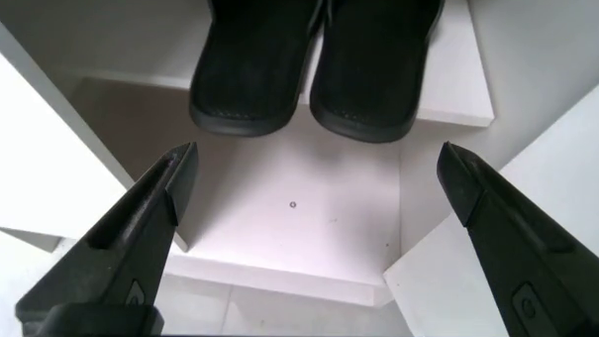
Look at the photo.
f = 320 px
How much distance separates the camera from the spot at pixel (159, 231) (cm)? 9.6 cm from the camera.
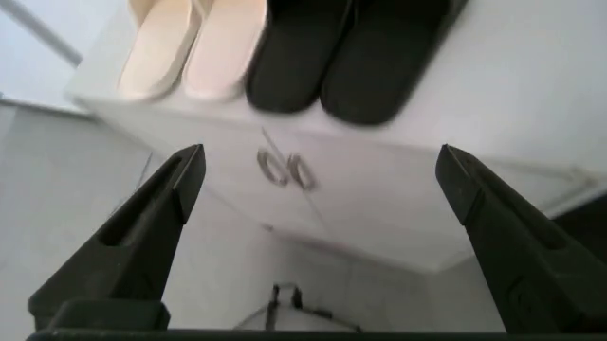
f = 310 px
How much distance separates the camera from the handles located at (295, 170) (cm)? 47.8 cm from the camera.
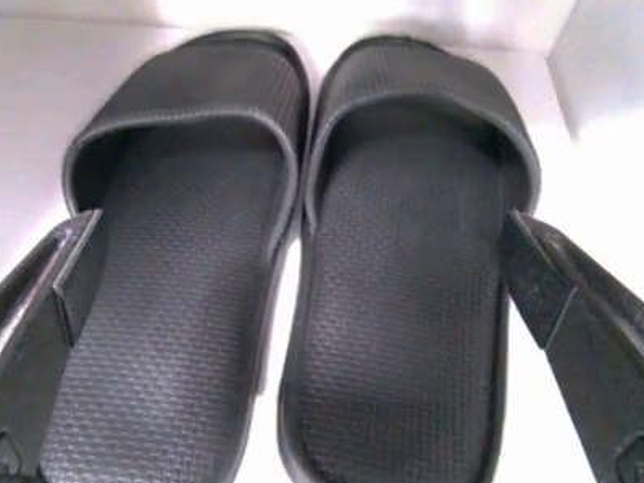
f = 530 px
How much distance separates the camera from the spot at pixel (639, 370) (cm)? 8.4 cm from the camera.
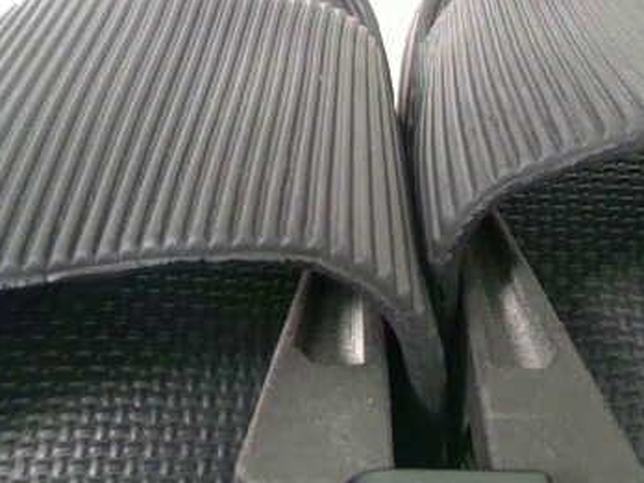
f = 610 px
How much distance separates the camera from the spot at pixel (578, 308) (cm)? 9.7 cm from the camera.
